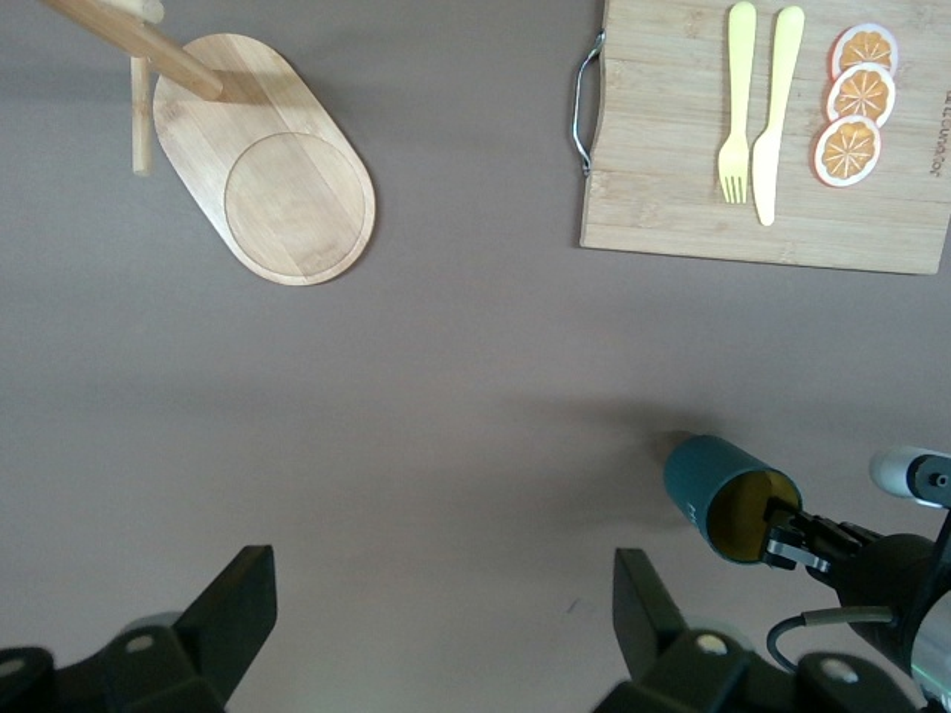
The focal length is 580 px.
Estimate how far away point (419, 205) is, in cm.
50.6
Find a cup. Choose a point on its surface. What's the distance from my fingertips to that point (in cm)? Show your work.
Where the fingertips would meet: at (444, 580), depth ≈ 16.4 cm
Cup: at (721, 486), depth ≈ 46.0 cm
Ahead = object depth − fingertip depth = 46.0 − 16.4 = 29.6 cm
Right of the fingertips ≈ 20.4 cm
Down from the fingertips ≈ 3.7 cm
Total distance = √(ahead² + right² + down²) = √(29.6² + 20.4² + 3.7²) = 36.1 cm
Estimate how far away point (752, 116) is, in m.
0.485
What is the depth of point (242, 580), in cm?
13.2
